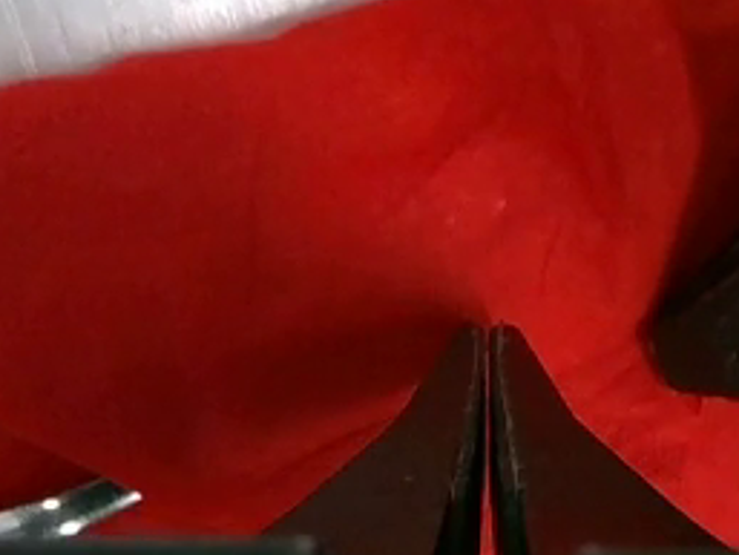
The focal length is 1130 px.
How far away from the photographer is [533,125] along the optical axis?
151 mm

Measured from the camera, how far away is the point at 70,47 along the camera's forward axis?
0.137m

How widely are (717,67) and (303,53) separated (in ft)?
0.194

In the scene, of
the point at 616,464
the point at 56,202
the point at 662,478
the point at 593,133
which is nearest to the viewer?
the point at 616,464

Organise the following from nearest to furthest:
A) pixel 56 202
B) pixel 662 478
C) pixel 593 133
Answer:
pixel 56 202, pixel 593 133, pixel 662 478

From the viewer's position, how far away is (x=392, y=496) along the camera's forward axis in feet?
0.300

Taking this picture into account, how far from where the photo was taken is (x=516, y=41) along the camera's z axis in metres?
0.150

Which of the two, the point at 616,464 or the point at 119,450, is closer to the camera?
the point at 616,464

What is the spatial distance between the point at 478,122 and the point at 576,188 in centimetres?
1.7

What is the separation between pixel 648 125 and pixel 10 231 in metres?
0.084

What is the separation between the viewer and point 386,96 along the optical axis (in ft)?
0.471

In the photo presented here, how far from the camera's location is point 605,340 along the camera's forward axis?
165mm

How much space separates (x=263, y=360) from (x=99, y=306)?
0.068ft

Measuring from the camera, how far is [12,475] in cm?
13.9

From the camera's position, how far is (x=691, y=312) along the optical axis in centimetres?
15.8

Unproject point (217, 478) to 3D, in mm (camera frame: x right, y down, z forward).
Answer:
(-18, 25, 143)

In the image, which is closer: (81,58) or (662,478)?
(81,58)

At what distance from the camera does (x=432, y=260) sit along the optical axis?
0.483 ft

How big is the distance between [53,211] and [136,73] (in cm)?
1.9

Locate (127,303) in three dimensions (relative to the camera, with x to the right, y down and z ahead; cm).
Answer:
(-2.8, 0.3, 13.6)

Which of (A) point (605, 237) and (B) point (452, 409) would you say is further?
(A) point (605, 237)

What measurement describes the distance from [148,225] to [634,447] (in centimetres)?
8.6

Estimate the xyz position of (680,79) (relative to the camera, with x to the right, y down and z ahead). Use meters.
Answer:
(0.044, -0.028, 0.154)
